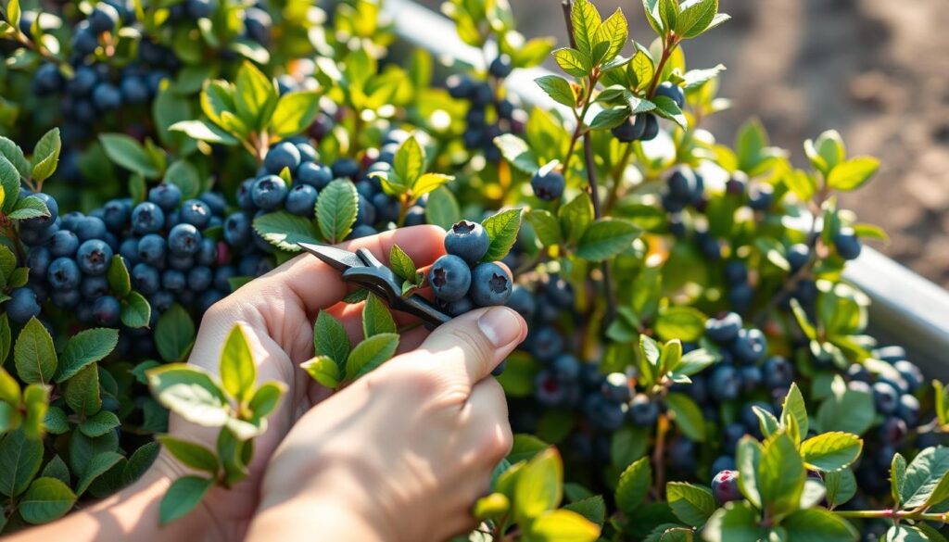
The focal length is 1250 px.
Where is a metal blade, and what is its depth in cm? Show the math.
Pixel: (334, 257)
Endpoints: (297, 244), (364, 266)
Size in the image = √((364 − 297)² + (266 − 244)²) = 71 px
Real size ≈ 2.7 cm
Depth = focal length × real size / size in the image = 1250 × 2.7 / 71 = 47.5 cm
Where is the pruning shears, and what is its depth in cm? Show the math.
Pixel: (374, 281)
Endpoints: (297, 243), (447, 321)
Size in the image = √((447 − 297)² + (321 − 243)²) = 169 px
Real size ≈ 6.4 cm
Depth = focal length × real size / size in the image = 1250 × 6.4 / 169 = 47.3 cm
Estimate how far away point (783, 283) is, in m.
0.61
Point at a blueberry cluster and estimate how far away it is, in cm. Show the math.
Pixel: (487, 108)
Endpoints: (490, 62), (491, 162)
Size in the image = √((491 − 490)² + (162 − 62)²) = 100 px
Real size ≈ 5.0 cm
Depth = focal length × real size / size in the image = 1250 × 5.0 / 100 = 62.5 cm
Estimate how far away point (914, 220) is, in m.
0.80
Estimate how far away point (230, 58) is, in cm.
62.2
